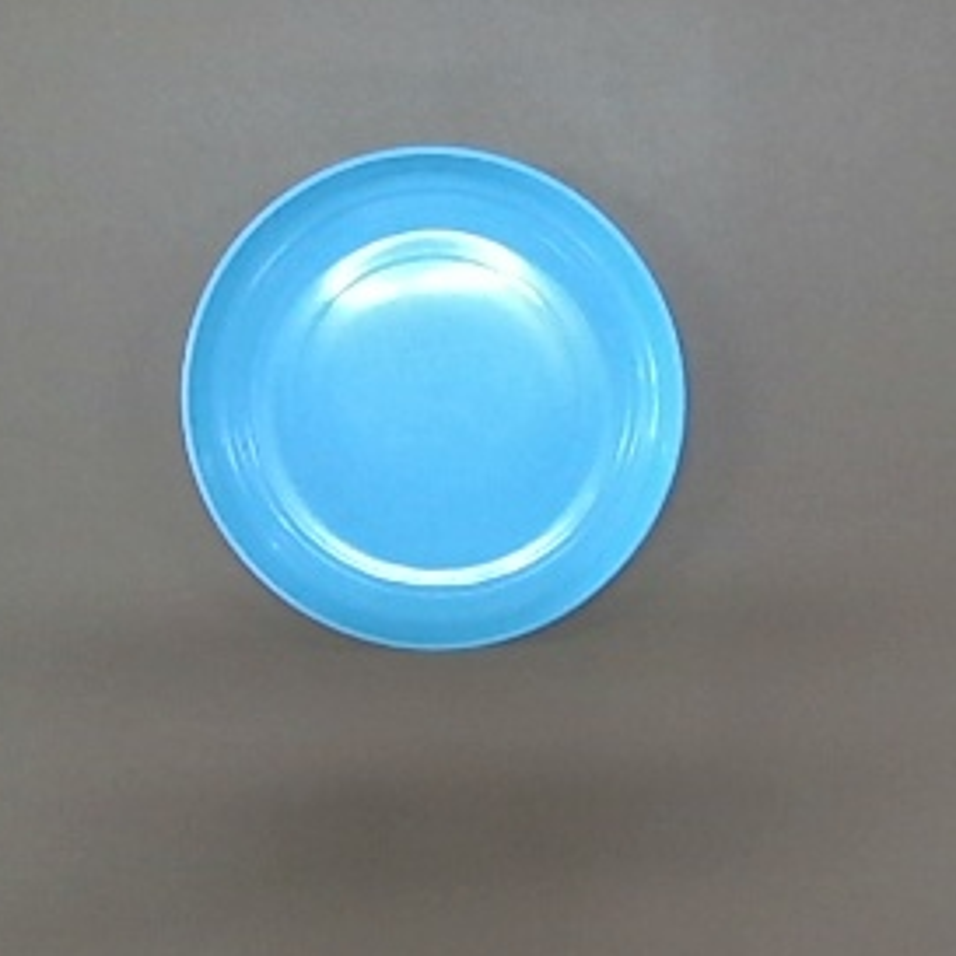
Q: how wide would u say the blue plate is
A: 19.9 centimetres
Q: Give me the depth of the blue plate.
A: 55.2 centimetres
